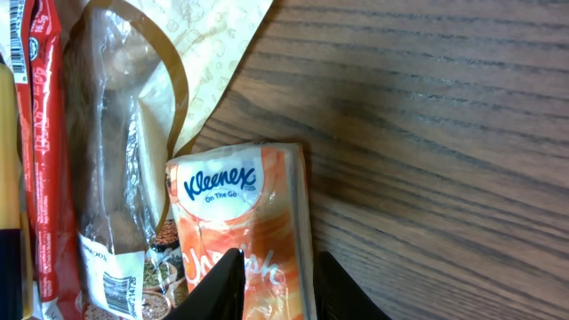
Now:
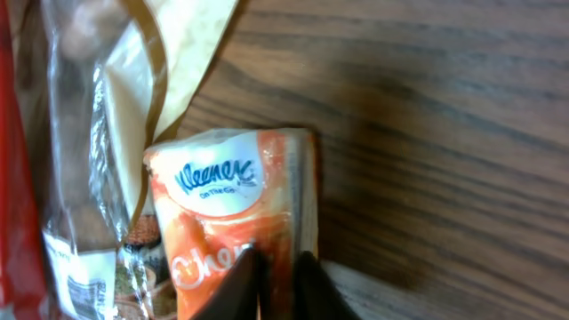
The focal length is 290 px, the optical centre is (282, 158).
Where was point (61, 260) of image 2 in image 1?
[98, 259]
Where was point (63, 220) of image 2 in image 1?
[102, 226]
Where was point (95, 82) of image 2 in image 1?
[131, 111]
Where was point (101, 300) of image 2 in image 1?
[132, 291]
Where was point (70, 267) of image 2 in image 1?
[106, 264]
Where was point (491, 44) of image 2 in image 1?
[443, 88]
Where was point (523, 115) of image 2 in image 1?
[466, 142]
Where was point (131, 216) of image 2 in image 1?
[157, 221]
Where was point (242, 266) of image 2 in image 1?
on the gripper
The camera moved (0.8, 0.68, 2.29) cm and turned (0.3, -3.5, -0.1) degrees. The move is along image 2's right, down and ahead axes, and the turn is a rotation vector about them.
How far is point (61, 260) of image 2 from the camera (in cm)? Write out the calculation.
Match in image 1: (98, 259)
Lens distortion: small
Without the rotation = (98, 259) rotated by (-0.3, 3.5, 0.1) degrees = (121, 257)
Parallax in x = 121 - 61 = 60 px
Pixels from centre = 121 - 282 = -161 px
Depth = (focal length * move right - pixels from centre * move ahead) / parallax = (290 * 0.8 - (-161) * 2.29) / 60 = (232 - (-368.69)) / 60 = 600.69 / 60 = 10.0 cm
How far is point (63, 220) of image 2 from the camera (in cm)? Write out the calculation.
Match in image 1: (102, 226)
Lens distortion: small
Without the rotation = (102, 226) rotated by (-0.3, 3.5, 0.1) degrees = (125, 225)
Parallax in x = 125 - 63 = 62 px
Pixels from centre = 125 - 282 = -157 px
Depth = (focal length * move right - pixels from centre * move ahead) / parallax = (290 * 0.8 - (-157) * 2.29) / 62 = (232 - (-359.53)) / 62 = 591.53 / 62 = 9.5 cm
